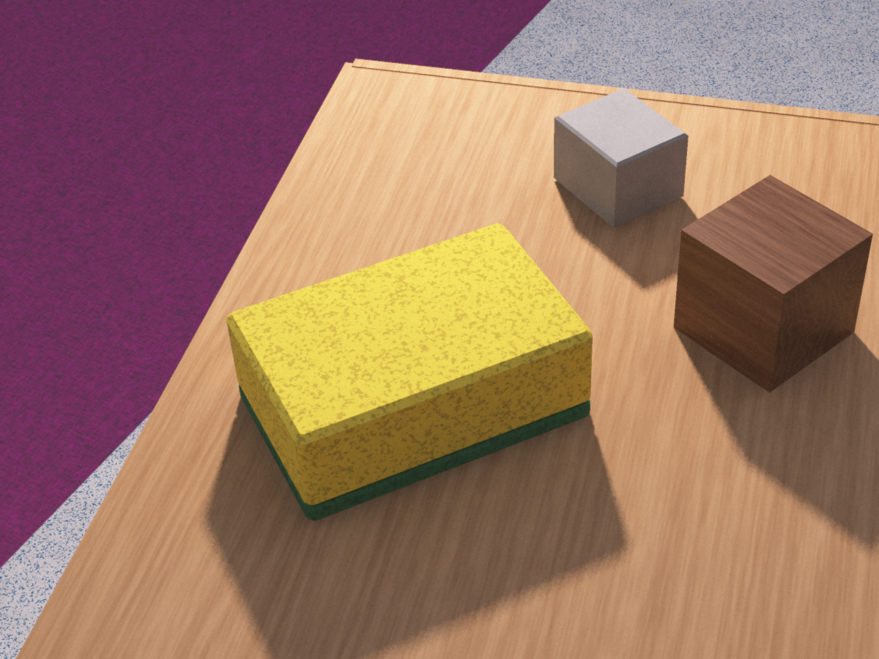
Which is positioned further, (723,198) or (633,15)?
(633,15)

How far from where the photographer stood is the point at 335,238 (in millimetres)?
548

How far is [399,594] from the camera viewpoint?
431mm

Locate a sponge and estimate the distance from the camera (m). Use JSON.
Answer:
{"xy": [410, 368], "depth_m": 0.446}

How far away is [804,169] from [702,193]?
4.1 centimetres

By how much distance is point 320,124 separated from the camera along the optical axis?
0.60 m

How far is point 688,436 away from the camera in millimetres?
470

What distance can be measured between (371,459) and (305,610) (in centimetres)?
4.7

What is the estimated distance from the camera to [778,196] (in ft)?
1.60

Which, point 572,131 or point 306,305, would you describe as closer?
point 306,305

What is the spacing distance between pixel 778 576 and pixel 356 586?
4.66 inches

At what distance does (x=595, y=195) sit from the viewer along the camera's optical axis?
0.55 m

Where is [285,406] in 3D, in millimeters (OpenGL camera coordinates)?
(-44, -22, -437)

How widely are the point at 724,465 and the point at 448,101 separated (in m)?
0.21

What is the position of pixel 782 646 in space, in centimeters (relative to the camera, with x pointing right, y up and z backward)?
(9.2, -8.5, -41.2)

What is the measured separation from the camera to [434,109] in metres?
0.60

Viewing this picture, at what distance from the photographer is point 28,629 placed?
3.471 feet
